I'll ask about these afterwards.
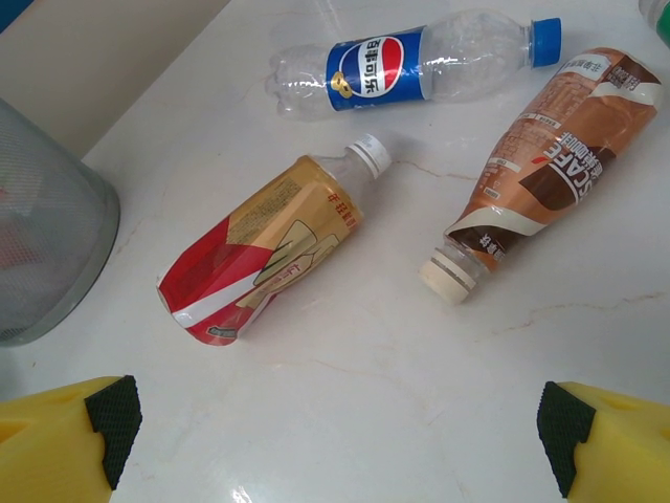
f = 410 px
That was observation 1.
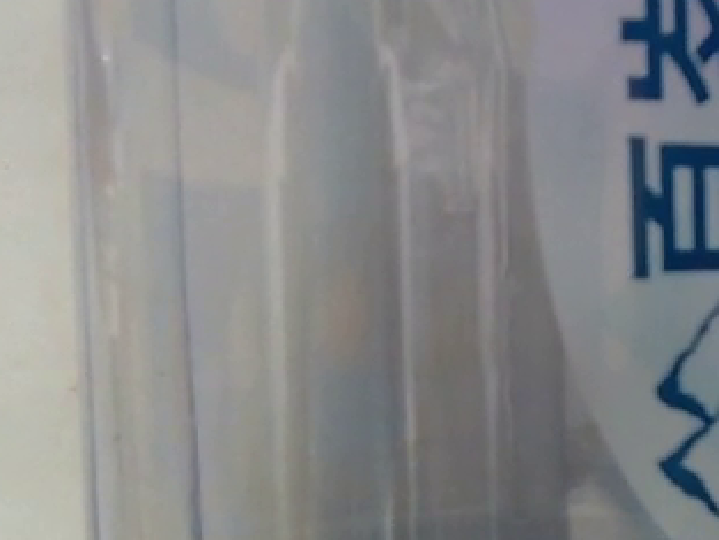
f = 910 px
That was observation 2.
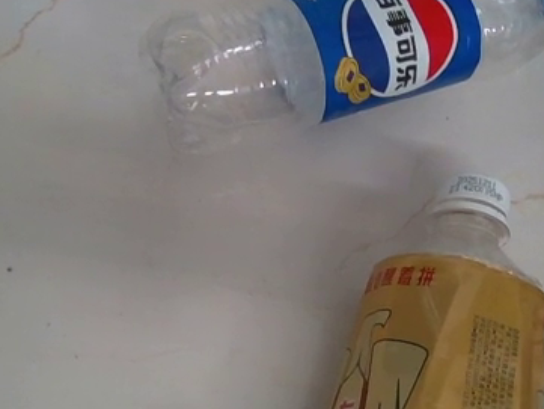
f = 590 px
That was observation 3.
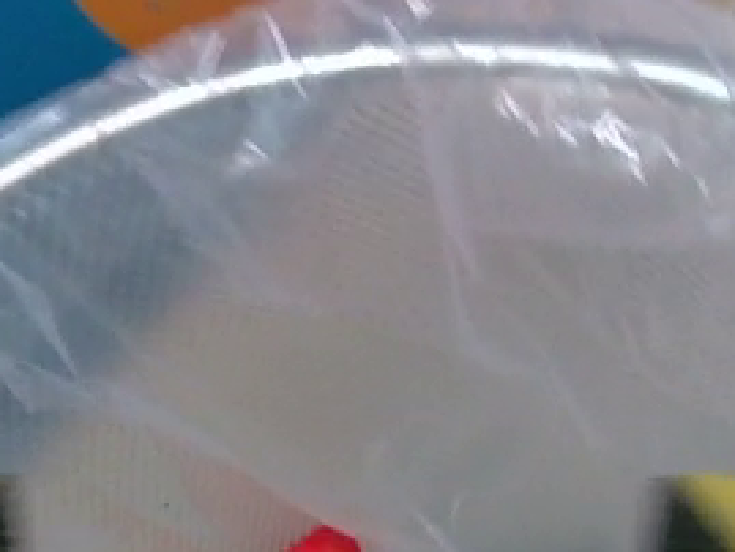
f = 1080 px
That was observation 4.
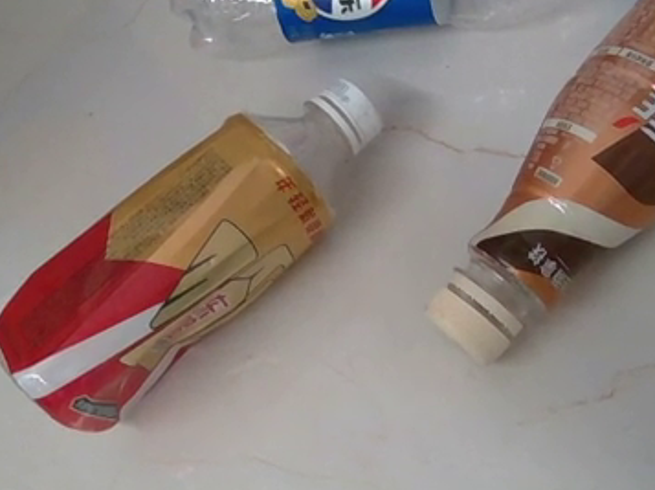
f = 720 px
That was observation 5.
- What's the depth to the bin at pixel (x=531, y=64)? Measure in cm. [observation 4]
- 15.1 cm
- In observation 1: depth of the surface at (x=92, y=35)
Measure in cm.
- 54.9 cm
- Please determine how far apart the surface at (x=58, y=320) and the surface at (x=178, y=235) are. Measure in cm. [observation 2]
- 1.9 cm
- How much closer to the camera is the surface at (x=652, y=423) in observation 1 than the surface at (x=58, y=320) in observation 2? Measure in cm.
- 3.9 cm
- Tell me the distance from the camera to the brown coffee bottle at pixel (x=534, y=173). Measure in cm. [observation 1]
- 22.3 cm
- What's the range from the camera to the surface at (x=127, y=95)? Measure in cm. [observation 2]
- 10.6 cm
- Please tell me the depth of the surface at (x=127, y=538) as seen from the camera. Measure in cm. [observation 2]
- 10.4 cm
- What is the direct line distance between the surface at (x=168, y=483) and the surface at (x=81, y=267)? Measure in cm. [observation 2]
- 2.7 cm
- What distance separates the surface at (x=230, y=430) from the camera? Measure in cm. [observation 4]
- 25.8 cm
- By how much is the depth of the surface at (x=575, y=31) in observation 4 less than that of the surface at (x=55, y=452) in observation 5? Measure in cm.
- 17.0 cm
